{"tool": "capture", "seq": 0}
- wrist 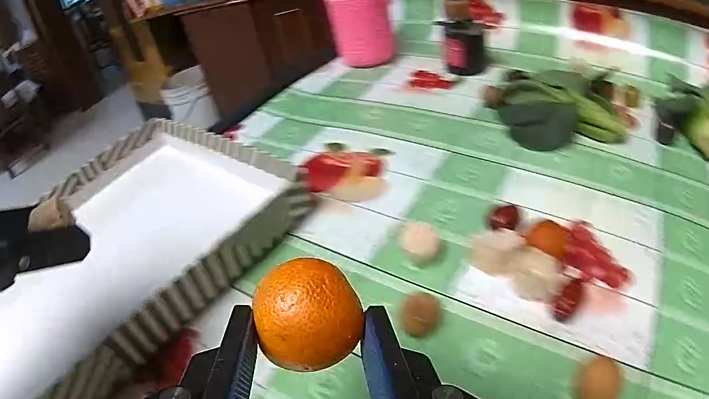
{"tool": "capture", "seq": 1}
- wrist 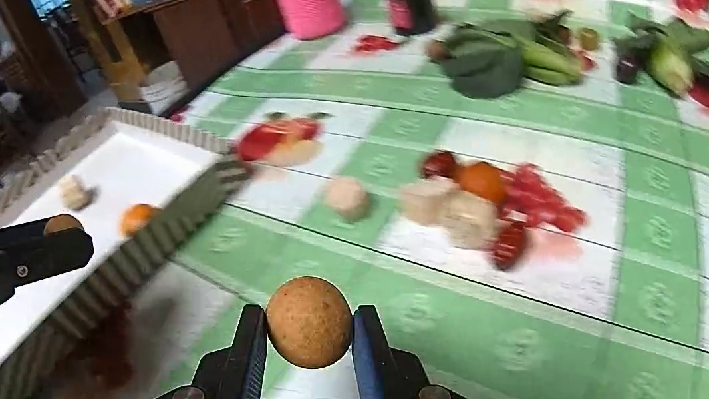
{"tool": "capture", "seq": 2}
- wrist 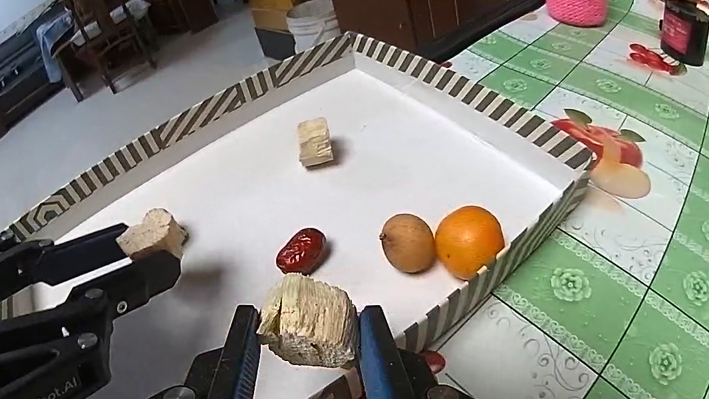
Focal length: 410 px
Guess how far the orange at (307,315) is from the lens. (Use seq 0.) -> 10.9 cm
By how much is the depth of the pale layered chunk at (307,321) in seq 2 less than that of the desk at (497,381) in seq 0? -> 7.6 cm
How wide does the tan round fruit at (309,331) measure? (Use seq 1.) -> 2.5 cm
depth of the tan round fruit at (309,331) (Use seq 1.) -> 11.1 cm
